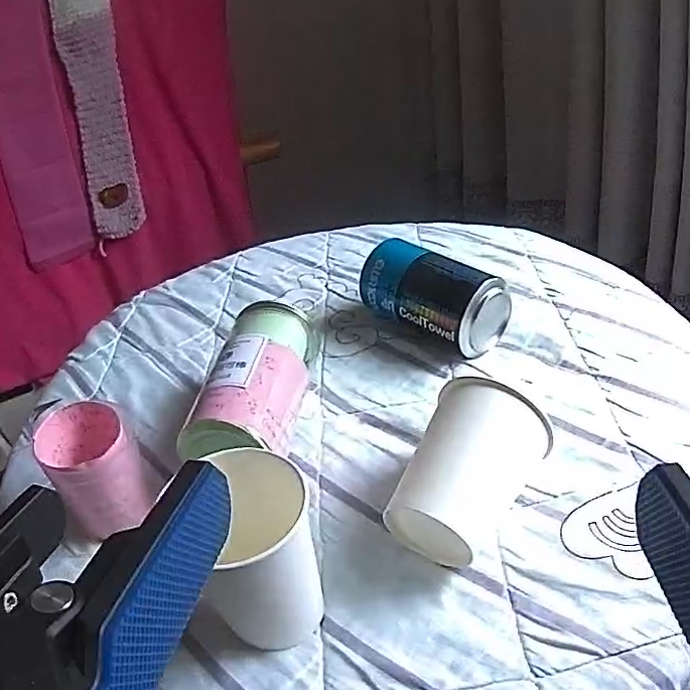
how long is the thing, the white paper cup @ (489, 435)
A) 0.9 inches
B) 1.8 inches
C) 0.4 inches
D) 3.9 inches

D

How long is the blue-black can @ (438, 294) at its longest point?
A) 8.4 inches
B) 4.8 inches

B

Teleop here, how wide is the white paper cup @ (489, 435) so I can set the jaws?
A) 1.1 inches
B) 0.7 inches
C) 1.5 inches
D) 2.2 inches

D

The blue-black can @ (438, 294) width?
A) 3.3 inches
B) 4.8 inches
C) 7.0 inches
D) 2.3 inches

D

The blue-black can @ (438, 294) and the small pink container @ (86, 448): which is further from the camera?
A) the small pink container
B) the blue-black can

B

